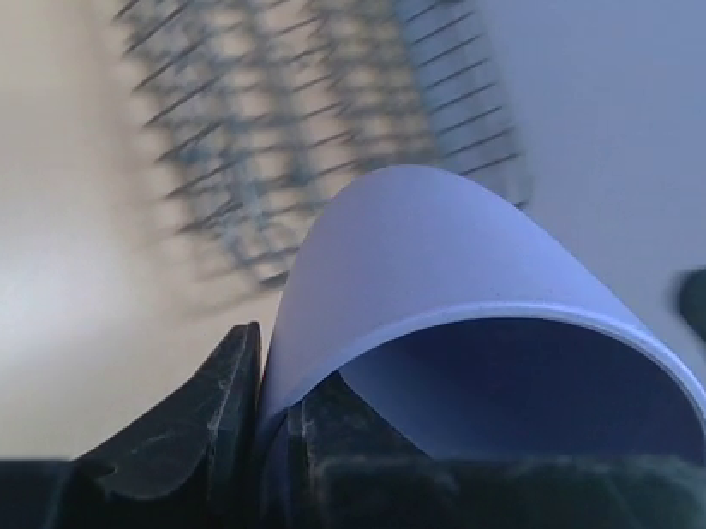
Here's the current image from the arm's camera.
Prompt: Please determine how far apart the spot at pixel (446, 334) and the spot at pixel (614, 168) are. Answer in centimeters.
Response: It comes to 62.8 cm.

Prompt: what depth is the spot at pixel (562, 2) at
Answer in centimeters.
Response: 75.1 cm or so.

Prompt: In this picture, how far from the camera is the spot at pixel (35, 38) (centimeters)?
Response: The spot at pixel (35, 38) sits about 45.3 cm away.

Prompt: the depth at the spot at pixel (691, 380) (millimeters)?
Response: I'd estimate 104 mm.

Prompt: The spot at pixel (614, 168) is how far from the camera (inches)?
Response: Approximately 29.6 in.

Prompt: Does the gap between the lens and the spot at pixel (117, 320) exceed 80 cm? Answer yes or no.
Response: No.

